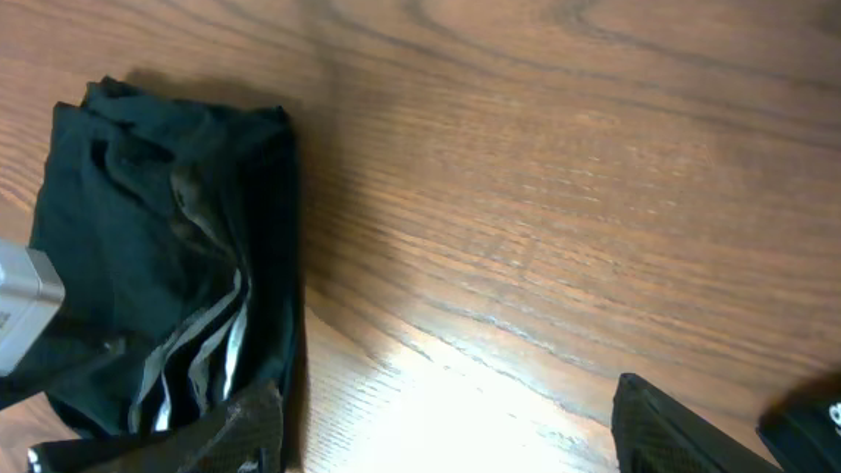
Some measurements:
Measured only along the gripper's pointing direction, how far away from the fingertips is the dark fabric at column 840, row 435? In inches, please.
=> 3 inches
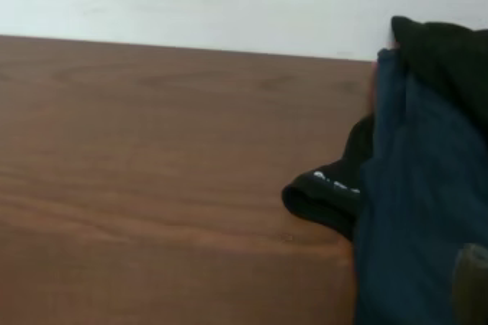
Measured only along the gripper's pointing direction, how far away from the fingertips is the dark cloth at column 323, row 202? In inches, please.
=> 9 inches
